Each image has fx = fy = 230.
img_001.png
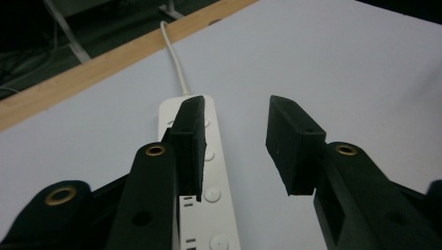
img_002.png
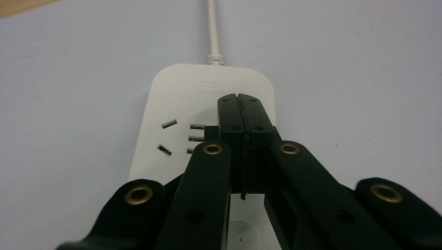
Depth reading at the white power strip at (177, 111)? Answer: approx. 11.9 centimeters
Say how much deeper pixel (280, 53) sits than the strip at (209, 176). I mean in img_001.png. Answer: approx. 16.5 centimeters
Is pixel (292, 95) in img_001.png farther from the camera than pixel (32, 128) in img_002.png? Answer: yes
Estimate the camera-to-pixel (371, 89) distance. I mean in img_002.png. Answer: approx. 16.6 centimeters
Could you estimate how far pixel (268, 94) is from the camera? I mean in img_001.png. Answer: approx. 32.9 centimeters
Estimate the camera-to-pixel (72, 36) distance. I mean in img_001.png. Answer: approx. 152.3 centimeters
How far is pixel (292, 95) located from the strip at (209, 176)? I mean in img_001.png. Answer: approx. 18.0 centimeters
